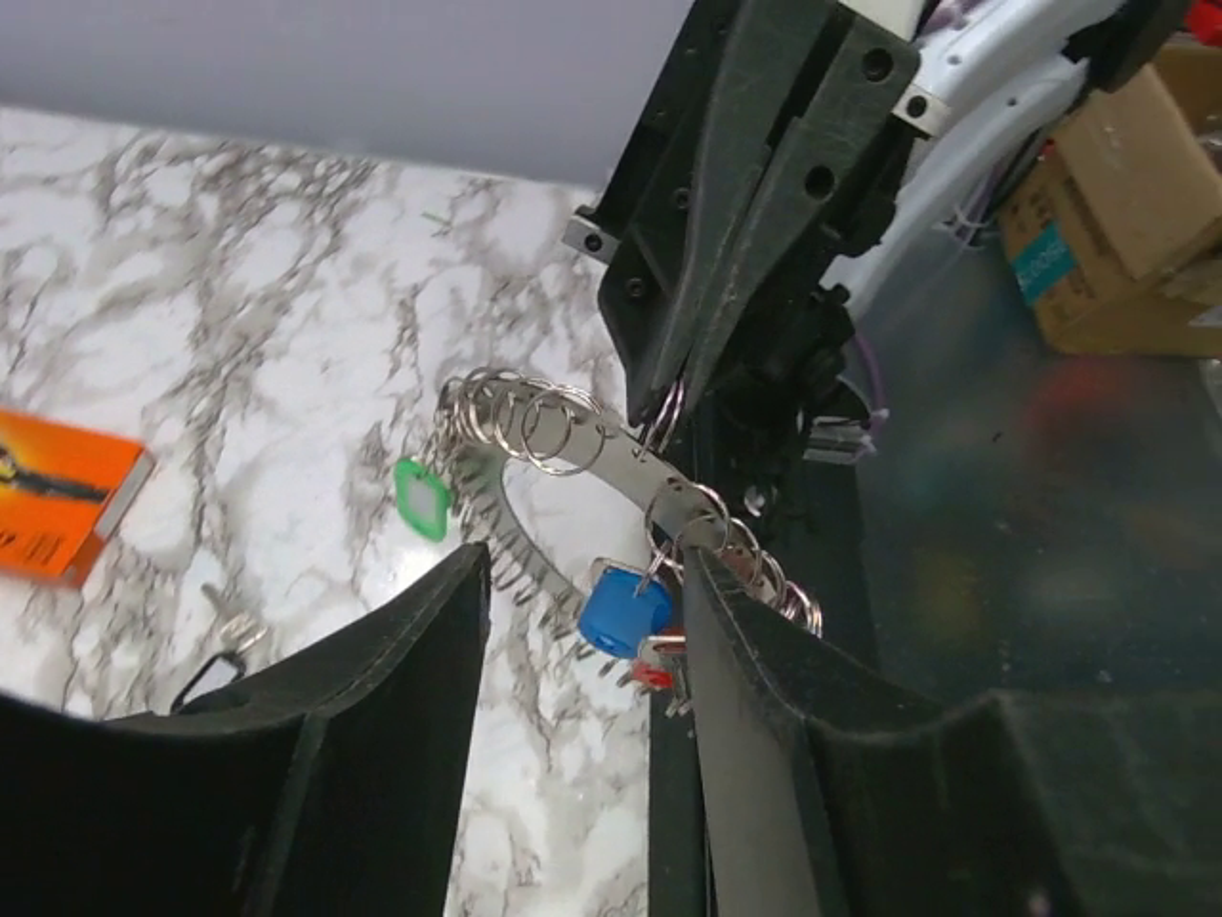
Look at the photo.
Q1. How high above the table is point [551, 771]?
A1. ~0.0 centimetres.

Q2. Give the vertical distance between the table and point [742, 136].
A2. ~36.5 centimetres.

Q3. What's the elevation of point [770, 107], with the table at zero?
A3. ~37.0 centimetres.

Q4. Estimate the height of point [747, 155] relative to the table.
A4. ~36.3 centimetres.

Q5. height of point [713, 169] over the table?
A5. ~36.1 centimetres.

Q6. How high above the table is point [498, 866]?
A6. ~0.0 centimetres.

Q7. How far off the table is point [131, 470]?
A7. ~2.2 centimetres.

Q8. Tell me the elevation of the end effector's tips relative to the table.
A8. ~34.1 centimetres.

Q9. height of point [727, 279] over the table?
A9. ~34.9 centimetres.

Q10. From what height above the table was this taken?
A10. ~47.7 centimetres.

